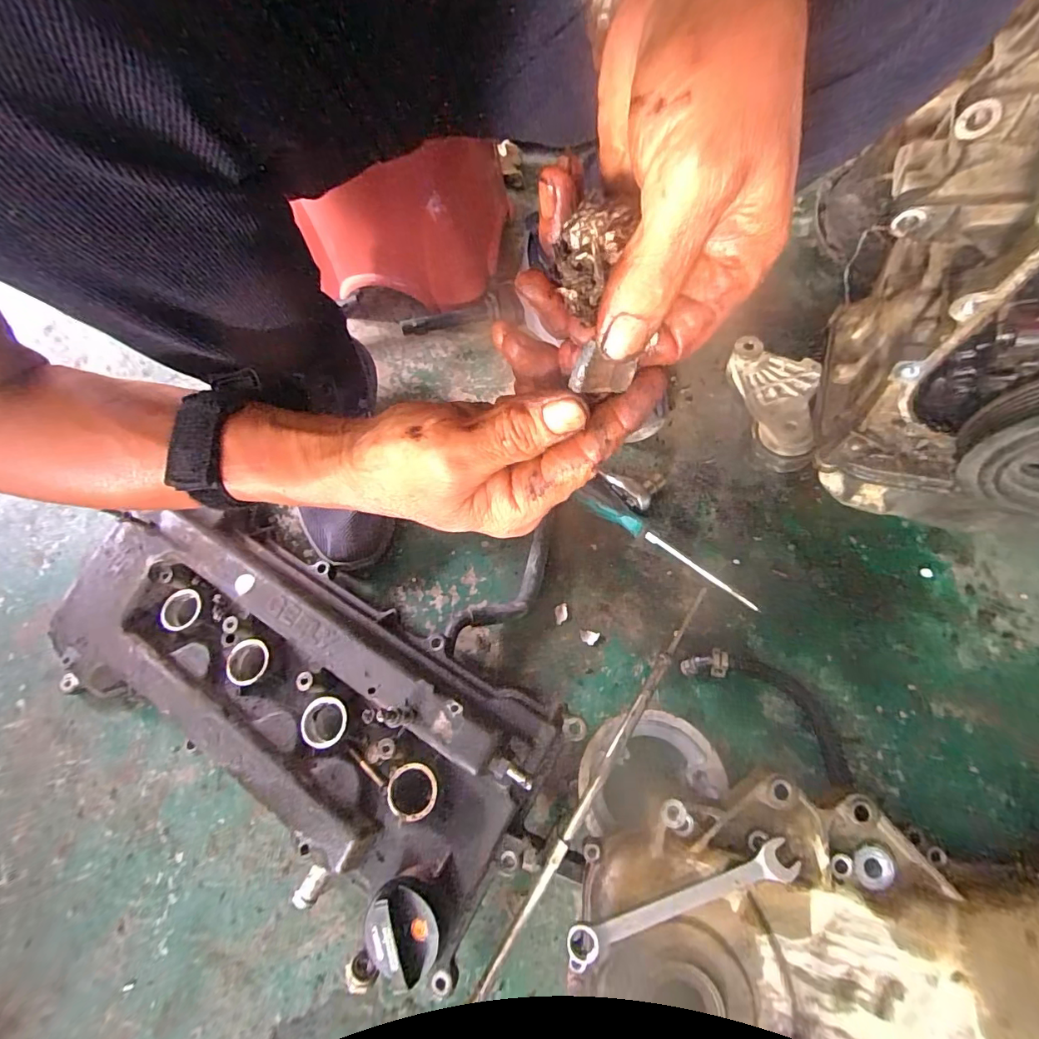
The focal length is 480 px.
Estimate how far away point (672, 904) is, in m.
0.32
